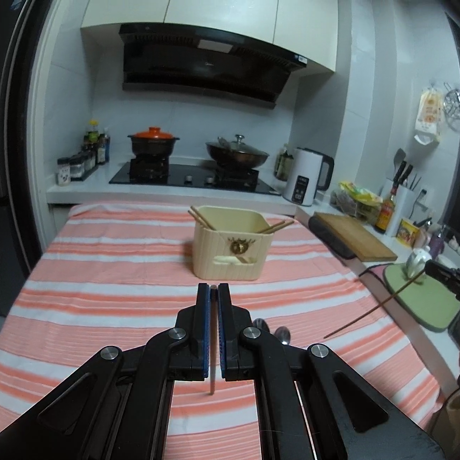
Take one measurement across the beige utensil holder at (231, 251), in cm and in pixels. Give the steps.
Actual span ≈ 17.8 cm
Edge pixels: (229, 280), (235, 208)
Span in pixels = √((235 − 229)² + (280 − 208)²) = 72 px
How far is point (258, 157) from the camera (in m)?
0.950
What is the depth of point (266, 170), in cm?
139.7
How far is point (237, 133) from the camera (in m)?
1.245
